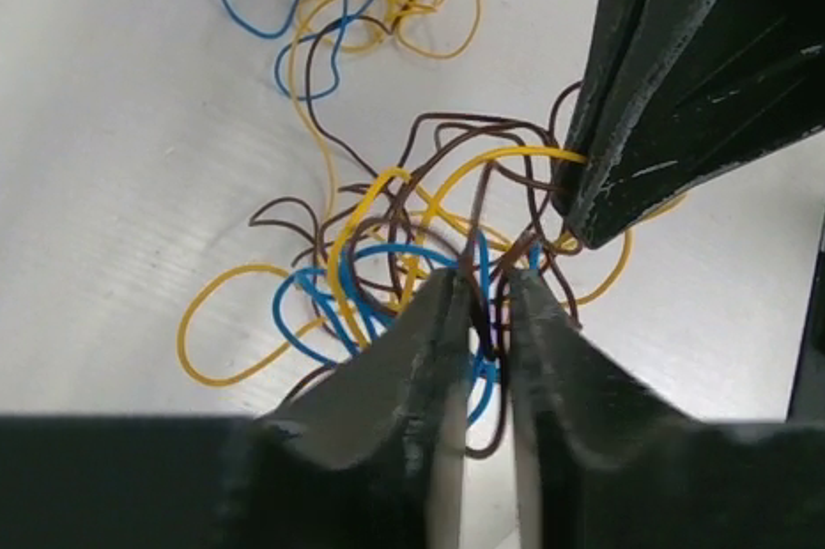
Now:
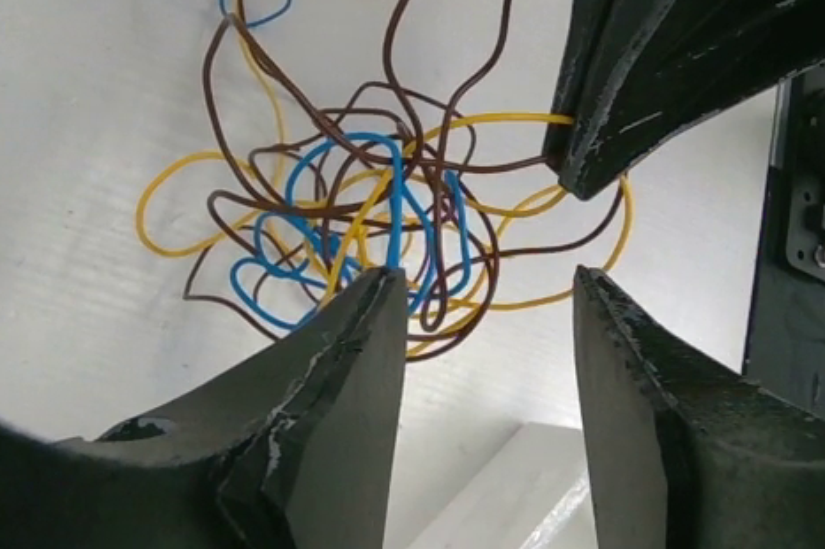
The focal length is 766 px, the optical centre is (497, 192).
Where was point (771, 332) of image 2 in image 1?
[810, 417]
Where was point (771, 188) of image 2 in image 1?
[819, 273]
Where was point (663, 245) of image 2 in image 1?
[703, 321]
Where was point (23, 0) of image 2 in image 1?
[132, 55]
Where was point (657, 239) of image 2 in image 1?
[698, 315]
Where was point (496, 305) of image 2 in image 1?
hidden
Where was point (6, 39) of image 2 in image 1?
[114, 89]
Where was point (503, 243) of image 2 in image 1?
hidden
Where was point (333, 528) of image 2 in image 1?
on the gripper
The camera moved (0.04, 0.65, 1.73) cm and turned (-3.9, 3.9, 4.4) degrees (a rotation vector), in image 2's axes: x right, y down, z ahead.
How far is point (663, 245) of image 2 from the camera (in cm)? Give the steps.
Match in image 1: (703, 321)
Lens distortion: small
Without the rotation = (703, 321) rotated by (3.9, -3.9, -4.4) degrees = (654, 253)
Disparity in x = 654 − 663 = -9 px, too small to triangulate
Depth by eye ≈ 43.6 cm
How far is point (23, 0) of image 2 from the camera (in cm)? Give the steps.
Match in image 1: (132, 55)
Lens distortion: small
Without the rotation = (132, 55) rotated by (3.9, -3.9, -4.4) degrees = (48, 27)
Disparity in y = 27 − 0 = 27 px
Pixels from centre = 27 − 192 = -165 px
Depth = (focal length × move down − pixels from centre × move ahead) ÷ disparity = (766 × 0.65 − (-165) × 1.73) ÷ 27 = (497.9 − (-285.45)) ÷ 27 = 783.35 ÷ 27 = 29.0 cm
